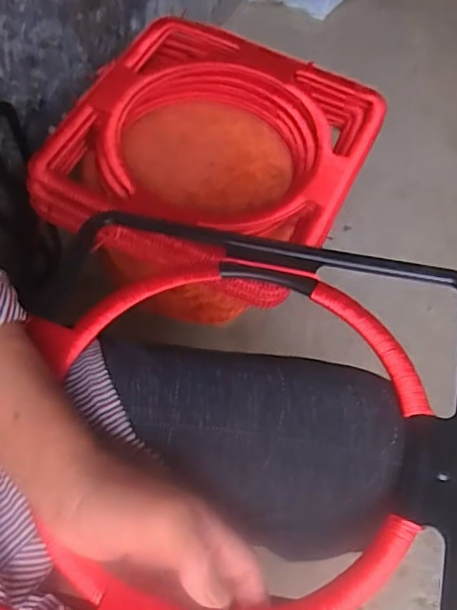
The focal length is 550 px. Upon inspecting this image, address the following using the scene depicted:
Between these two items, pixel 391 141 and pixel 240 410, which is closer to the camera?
pixel 240 410

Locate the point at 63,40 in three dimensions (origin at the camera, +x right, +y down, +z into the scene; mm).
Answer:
(-225, -356, 771)

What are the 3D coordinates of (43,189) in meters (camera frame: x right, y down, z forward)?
(-0.206, -0.126, 0.618)

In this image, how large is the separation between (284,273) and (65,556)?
0.250 metres

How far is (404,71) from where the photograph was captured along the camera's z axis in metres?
1.311

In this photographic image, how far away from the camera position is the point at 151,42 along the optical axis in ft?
2.431

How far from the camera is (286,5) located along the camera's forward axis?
1.347m

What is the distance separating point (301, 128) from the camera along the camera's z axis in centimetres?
70.9

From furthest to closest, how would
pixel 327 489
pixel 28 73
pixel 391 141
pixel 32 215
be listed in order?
pixel 391 141 → pixel 32 215 → pixel 28 73 → pixel 327 489

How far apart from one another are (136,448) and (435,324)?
736 millimetres

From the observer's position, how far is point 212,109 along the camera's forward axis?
30.28 inches

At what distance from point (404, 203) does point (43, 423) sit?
87.4 centimetres

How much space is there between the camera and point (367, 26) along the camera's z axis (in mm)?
1328

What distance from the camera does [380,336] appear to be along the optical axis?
399mm

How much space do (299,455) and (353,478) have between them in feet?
0.119

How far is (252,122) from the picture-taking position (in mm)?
767

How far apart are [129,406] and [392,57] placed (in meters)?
1.221

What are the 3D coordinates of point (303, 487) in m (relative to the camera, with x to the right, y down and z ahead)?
(0.048, 0.117, 0.349)

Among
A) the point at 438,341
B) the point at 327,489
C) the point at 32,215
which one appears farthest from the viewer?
the point at 438,341

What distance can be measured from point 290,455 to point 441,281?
7.25 inches

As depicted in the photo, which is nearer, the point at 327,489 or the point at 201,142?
the point at 327,489

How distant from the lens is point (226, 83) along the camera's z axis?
2.466 feet

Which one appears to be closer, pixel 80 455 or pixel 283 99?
pixel 80 455
